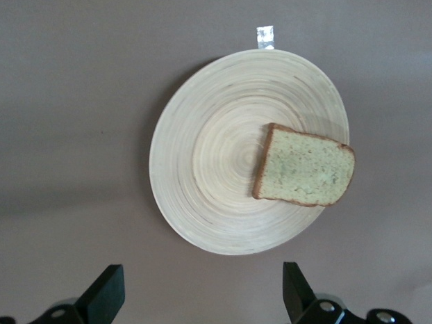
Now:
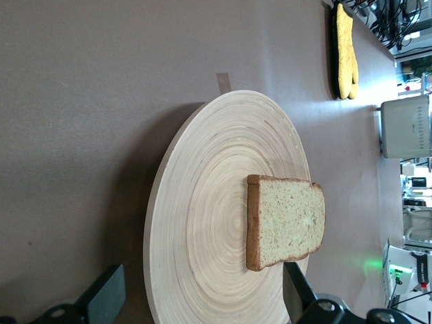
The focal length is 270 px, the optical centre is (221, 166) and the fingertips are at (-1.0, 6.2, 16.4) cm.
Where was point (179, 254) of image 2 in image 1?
[183, 164]
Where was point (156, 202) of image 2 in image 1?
[158, 125]
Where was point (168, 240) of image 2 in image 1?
[172, 151]
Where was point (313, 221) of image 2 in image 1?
[332, 180]
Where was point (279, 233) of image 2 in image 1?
[286, 177]
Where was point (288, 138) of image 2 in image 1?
[326, 95]
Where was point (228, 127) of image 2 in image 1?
[246, 80]
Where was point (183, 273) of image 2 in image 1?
[185, 176]
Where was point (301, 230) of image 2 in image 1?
[313, 183]
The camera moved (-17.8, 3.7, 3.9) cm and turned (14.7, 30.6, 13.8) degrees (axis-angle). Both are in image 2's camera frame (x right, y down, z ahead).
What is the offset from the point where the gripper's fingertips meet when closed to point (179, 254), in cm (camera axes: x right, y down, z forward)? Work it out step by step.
Same point in image 1: (183, 164)
Lens distortion: small
Without the rotation = (183, 164) rotated by (-14.7, -30.6, -13.8) degrees = (11, 279)
Parallax in x = 11 - 179 = -168 px
Pixels from centre = 11 - 221 = -210 px
Depth = (focal length × move right - pixels from centre × move ahead) / parallax = (270 × (-17.8) - (-210) × 3.9) / (-168) = (-4806 - (-819)) / (-168) = -3987 / (-168) = 23.7 cm
Right of the camera = (x - centre x) × depth / focal length = (179 - 221) × 23.7 / 270 = -3.7 cm
Down from the camera = (y - centre y) × depth / focal length = (254 - 166) × 23.7 / 270 = 7.7 cm
From the fingertips = (right, down, depth) - fingertips = (-3.7, 7.7, 23.7) - (-1.0, 6.2, 16.4) = (-2.7, 1.5, 7.3) cm
Between the fingers? no
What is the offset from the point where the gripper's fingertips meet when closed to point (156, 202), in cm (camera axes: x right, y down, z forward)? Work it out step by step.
Same point in image 1: (158, 125)
Lens distortion: small
Without the rotation = (158, 125) rotated by (-14.7, -30.6, -13.8) degrees = (-39, 238)
Parallax in x = -39 - 156 = -195 px
Pixels from centre = -39 - 221 = -260 px
Depth = (focal length × move right - pixels from centre × move ahead) / parallax = (270 × (-17.8) - (-260) × 3.9) / (-195) = (-4806 - (-1014)) / (-195) = -3792 / (-195) = 19.4 cm
Right of the camera = (x - centre x) × depth / focal length = (156 - 221) × 19.4 / 270 = -4.7 cm
Down from the camera = (y - centre y) × depth / focal length = (202 - 166) × 19.4 / 270 = 2.6 cm
From the fingertips = (right, down, depth) - fingertips = (-4.7, 2.6, 19.4) - (-1.0, 6.2, 16.4) = (-3.7, -3.6, 3.0) cm
Between the fingers? no
